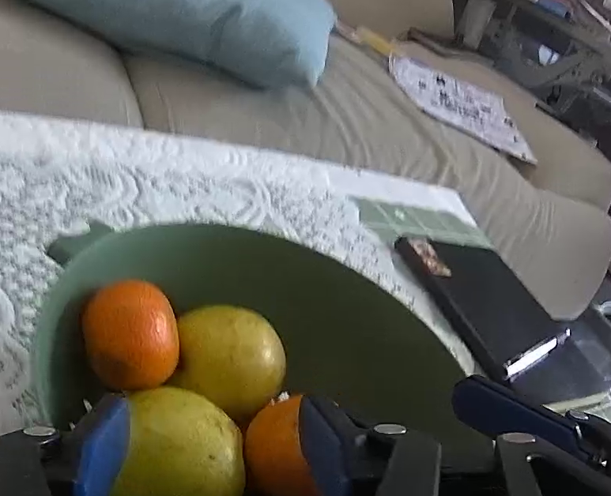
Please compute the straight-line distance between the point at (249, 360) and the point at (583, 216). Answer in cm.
approximately 102.1 centimeters

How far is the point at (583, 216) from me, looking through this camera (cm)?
approximately 108.7 centimeters

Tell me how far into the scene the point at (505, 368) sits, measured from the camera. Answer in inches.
approximately 16.5 inches

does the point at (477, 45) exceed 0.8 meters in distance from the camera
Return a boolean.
true

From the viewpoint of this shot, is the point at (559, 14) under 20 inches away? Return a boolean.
false

